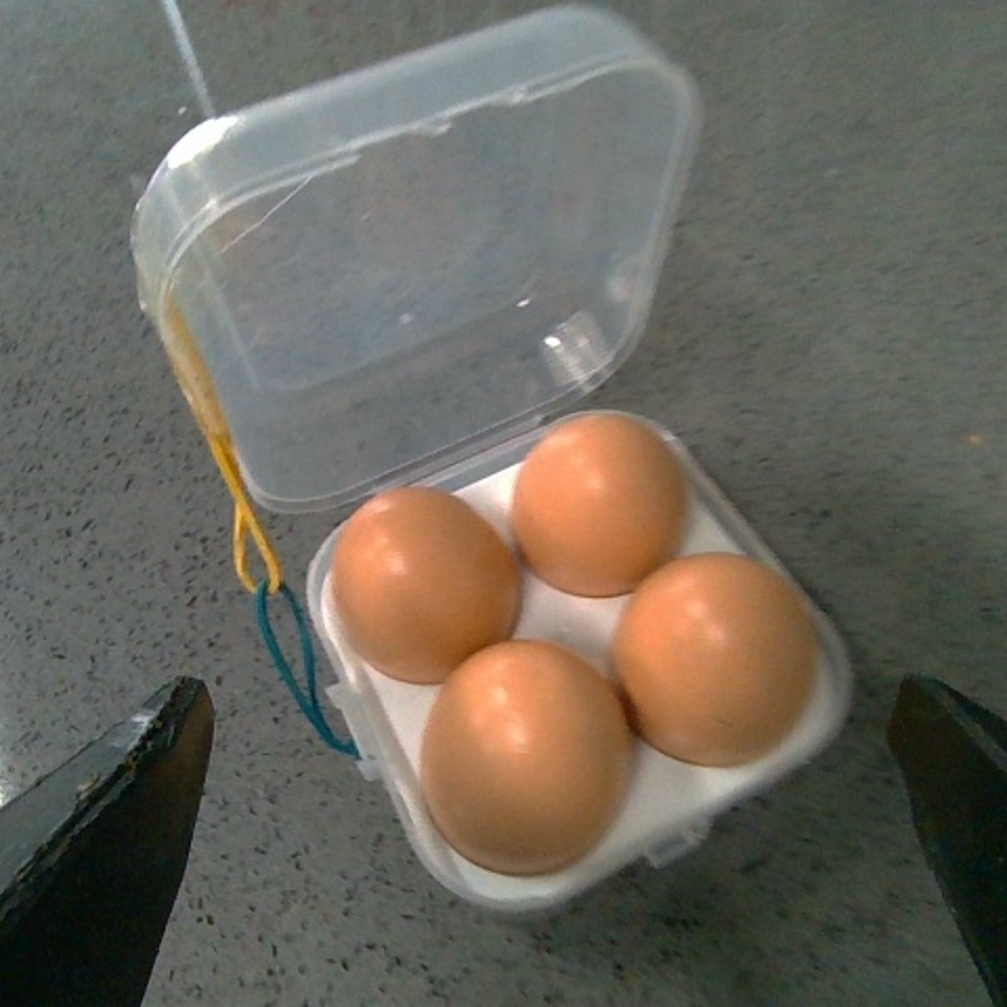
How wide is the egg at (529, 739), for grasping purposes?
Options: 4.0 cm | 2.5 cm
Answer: 4.0 cm
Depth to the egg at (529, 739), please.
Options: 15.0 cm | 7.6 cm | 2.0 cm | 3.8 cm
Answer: 15.0 cm
